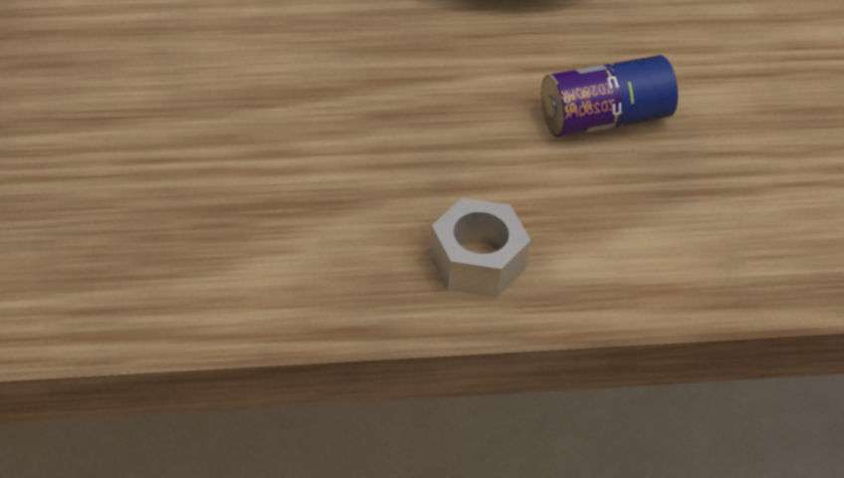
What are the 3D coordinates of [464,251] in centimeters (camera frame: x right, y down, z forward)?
(1.6, 0.5, 56.9)

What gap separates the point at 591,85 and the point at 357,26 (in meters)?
0.11

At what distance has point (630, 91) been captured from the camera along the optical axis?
0.62 metres

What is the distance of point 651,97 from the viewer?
626mm

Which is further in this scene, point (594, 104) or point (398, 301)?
point (594, 104)

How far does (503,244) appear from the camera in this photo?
1.926 ft

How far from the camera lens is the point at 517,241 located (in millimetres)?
574

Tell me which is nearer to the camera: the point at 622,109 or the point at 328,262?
the point at 328,262

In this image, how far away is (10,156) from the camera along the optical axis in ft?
2.00

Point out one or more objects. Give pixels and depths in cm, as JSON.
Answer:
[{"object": "nut", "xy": [484, 229], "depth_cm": 58.9}]

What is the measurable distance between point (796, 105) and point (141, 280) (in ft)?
0.93

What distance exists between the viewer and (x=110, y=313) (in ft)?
1.84

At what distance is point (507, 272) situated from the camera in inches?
22.51

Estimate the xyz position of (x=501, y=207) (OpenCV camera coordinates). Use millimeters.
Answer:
(30, -12, 584)

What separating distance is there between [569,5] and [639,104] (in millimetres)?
85

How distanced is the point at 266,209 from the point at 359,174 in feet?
0.14

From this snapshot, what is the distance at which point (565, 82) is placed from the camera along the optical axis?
0.62m

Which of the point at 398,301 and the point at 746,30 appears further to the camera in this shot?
the point at 746,30
